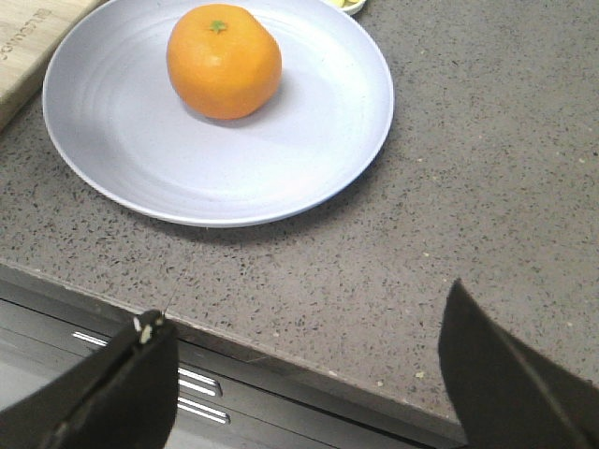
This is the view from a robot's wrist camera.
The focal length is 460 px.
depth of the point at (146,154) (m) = 0.306
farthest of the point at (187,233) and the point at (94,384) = point at (187,233)
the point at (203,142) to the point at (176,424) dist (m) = 0.856
